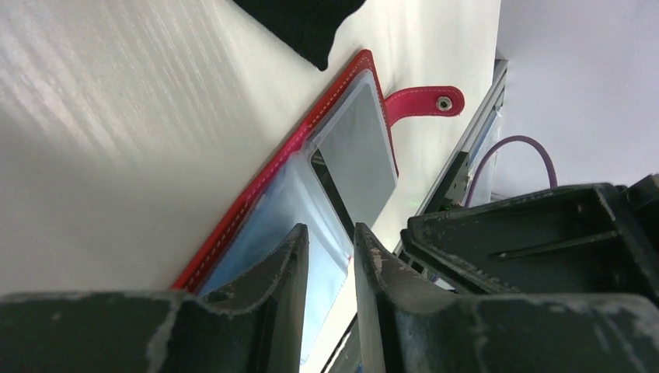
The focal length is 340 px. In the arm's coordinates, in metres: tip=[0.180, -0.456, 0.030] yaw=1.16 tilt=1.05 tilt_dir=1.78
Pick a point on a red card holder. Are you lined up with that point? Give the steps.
Red card holder: pixel (417, 101)
Going straight down, the gripper lands at: (295, 217)
Offset right in the image ≈ 0.095 m
Offset up in the image ≈ 0.047 m
Image right, in the arm's axes = (cos(yaw), sin(yaw)) = (cos(1.16), sin(1.16)) = (0.399, 0.917)
Image up, in the arm's axes = (-sin(yaw), cos(yaw)) = (-0.917, 0.399)
Move = offset right · image right + offset up · image up = 0.095 · (0.399, 0.917) + 0.047 · (-0.917, 0.399) = (-0.005, 0.106) m
Target = tip + move = (0.180, -0.456) + (-0.005, 0.106) = (0.175, -0.350) m
Distance to move = √((-0.005)² + 0.106²) = 0.106 m
Lined up (within 0.02 m)? 0.106 ≥ 0.02, so no
